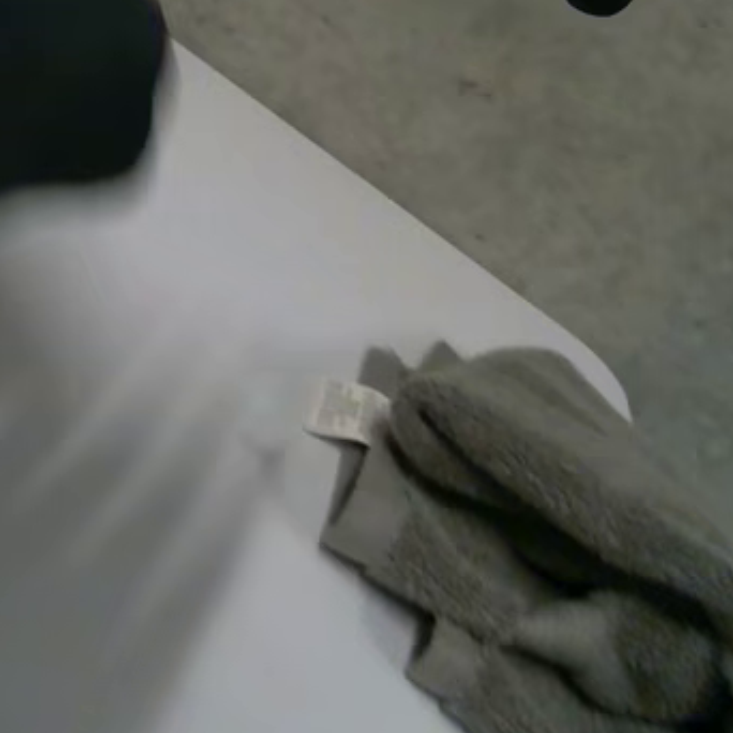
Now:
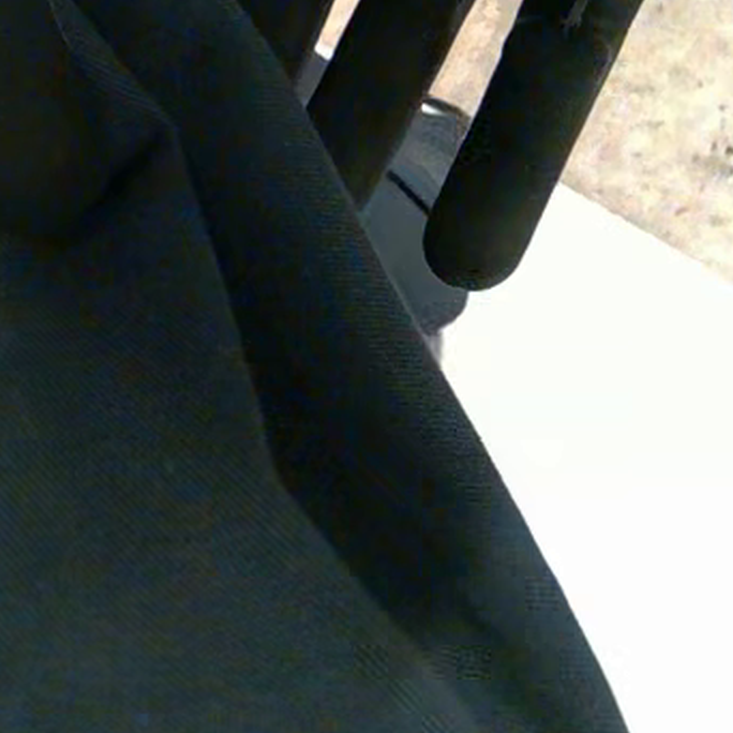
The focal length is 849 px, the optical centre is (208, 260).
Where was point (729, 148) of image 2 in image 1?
out of view
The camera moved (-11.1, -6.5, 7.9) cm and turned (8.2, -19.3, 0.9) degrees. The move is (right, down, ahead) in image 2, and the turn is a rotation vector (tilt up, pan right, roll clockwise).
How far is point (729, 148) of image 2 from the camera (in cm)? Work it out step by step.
Same point in image 1: out of view, so can't triangulate
Depth: about 57.2 cm
